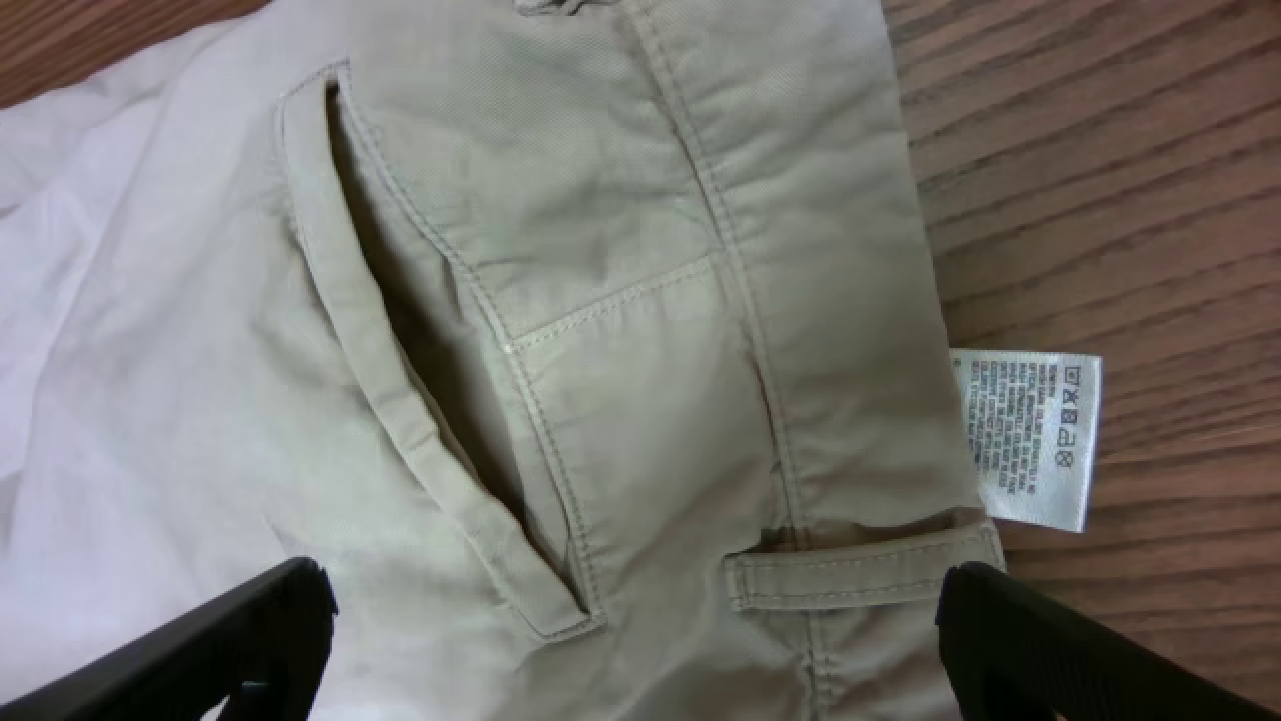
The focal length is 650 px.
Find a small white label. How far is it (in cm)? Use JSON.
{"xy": [1029, 391], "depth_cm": 15.7}
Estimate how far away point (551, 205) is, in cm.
16.9
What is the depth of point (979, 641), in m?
0.085
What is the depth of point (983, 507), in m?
0.158
